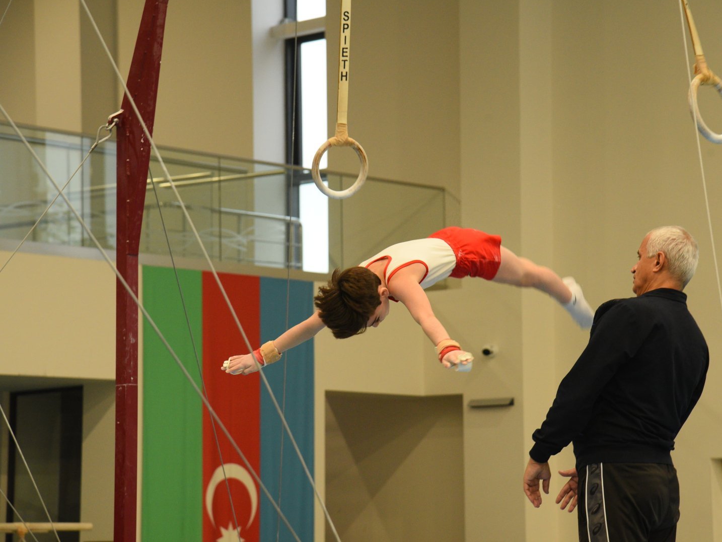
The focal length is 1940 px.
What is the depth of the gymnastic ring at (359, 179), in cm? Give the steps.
Edges: (336, 136), (336, 199)
Real span: about 22.8 cm
Span in the image = 199 - 136 = 63 px
Distance from the camera = focal length * real span / span in the image = 1940 * 22.8 / 63 = 702.1 cm
